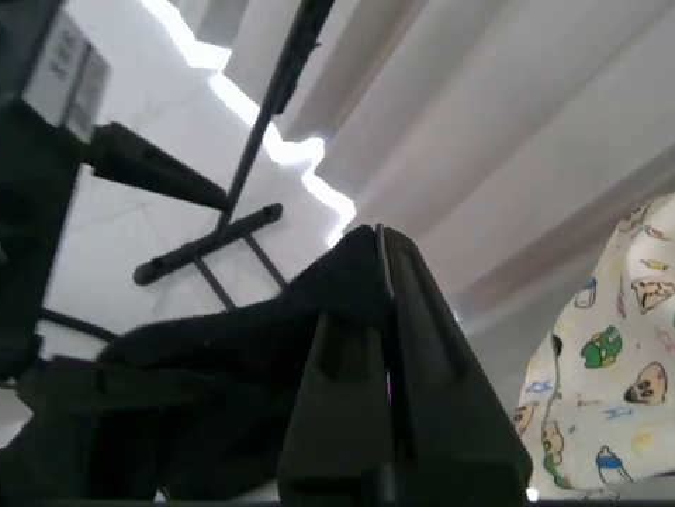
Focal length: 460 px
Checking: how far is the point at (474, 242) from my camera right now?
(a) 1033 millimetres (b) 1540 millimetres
(a)
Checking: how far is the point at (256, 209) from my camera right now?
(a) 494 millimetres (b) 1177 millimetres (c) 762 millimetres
(b)
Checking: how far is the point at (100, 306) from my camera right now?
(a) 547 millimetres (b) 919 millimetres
(b)
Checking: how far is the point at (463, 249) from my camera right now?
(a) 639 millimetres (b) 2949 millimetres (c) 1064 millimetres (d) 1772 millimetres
(c)
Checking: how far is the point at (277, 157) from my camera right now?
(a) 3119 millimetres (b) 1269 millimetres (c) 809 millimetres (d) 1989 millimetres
(b)
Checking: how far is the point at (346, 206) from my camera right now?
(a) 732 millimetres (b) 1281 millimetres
(b)
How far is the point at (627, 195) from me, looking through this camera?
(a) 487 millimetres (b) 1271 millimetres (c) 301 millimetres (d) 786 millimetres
(d)
